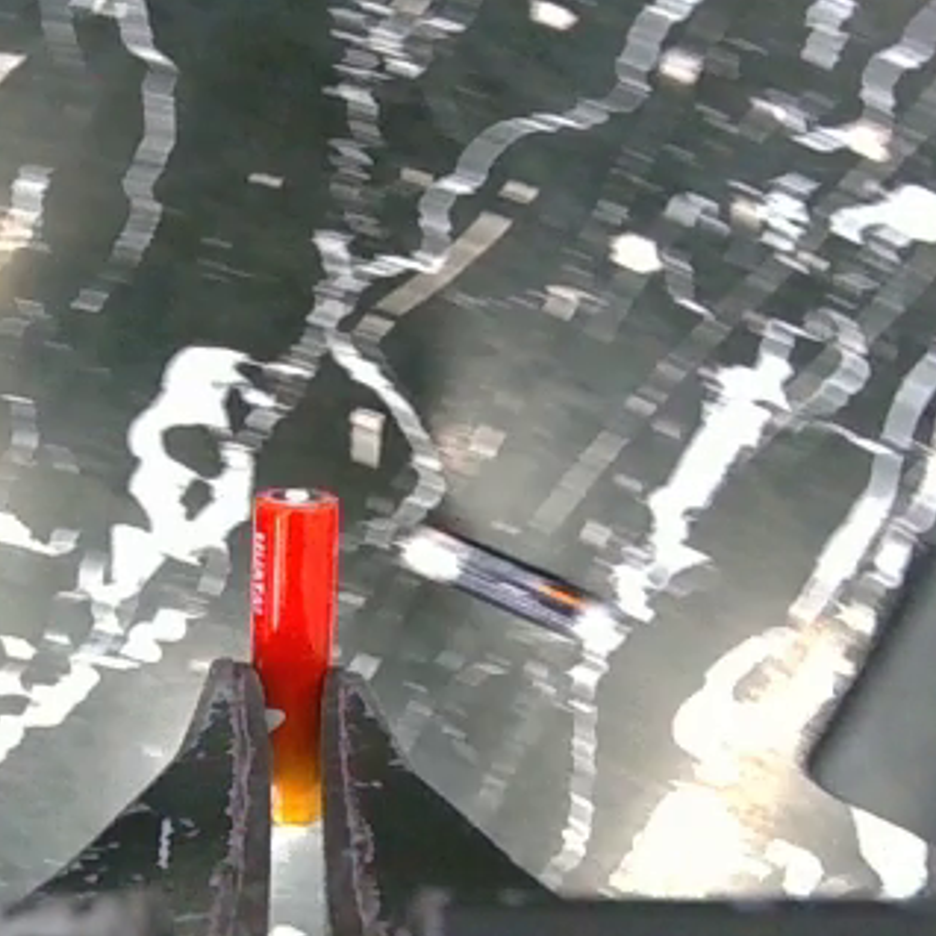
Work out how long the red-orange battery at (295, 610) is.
About 42 mm.
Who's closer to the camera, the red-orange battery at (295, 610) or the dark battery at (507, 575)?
The red-orange battery.
